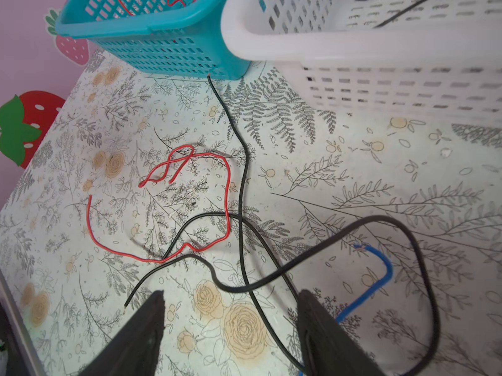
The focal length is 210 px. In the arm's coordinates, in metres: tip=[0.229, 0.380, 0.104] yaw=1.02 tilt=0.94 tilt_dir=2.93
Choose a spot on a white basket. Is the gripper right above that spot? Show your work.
White basket: at (449, 61)
Going straight down, the gripper lands at: (274, 291)
Offset right in the picture ≈ 0.093 m
Offset up in the picture ≈ 0.074 m
Picture right, in the arm's axes = (cos(yaw), sin(yaw)) = (cos(1.02), sin(1.02)) = (0.523, 0.852)
Picture up, in the arm's axes = (-sin(yaw), cos(yaw)) = (-0.852, 0.523)
Move = offset right · picture right + offset up · picture up = 0.093 · (0.523, 0.852) + 0.074 · (-0.852, 0.523) = (-0.014, 0.118) m
Target = tip + move = (0.229, 0.380) + (-0.014, 0.118) = (0.215, 0.498) m
Distance to move = √((-0.014)² + 0.118²) = 0.119 m
Lined up (within 0.02 m)? 0.119 ≥ 0.02, so no
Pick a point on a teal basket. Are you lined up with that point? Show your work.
Teal basket: at (168, 39)
Going straight down, the gripper lands at: (274, 291)
Offset right in the picture ≈ -0.063 m
Offset up in the picture ≈ 0.206 m
Picture right, in the arm's axes = (cos(yaw), sin(yaw)) = (cos(1.02), sin(1.02)) = (0.523, 0.852)
Picture up, in the arm's axes = (-sin(yaw), cos(yaw)) = (-0.852, 0.523)
Move = offset right · picture right + offset up · picture up = -0.063 · (0.523, 0.852) + 0.206 · (-0.852, 0.523) = (-0.208, 0.054) m
Target = tip + move = (0.229, 0.380) + (-0.208, 0.054) = (0.021, 0.434) m
Distance to move = √((-0.208)² + 0.054²) = 0.215 m
Lined up (within 0.02 m)? 0.215 ≥ 0.02, so no
